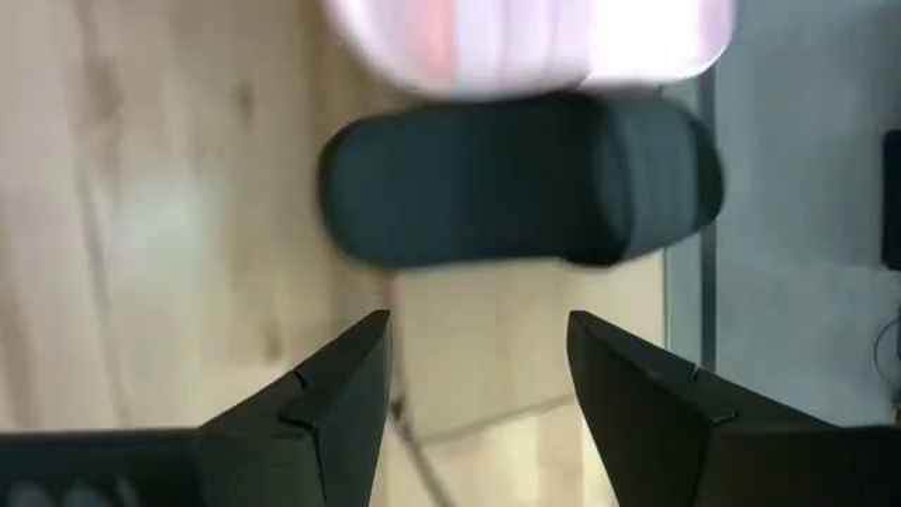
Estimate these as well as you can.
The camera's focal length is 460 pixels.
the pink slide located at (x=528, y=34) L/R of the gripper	Right
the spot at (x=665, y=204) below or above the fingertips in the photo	Above
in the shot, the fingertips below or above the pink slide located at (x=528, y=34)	Below
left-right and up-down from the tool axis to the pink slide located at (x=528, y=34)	Right 0.03 m, up 0.08 m
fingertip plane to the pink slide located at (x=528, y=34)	0.14 m
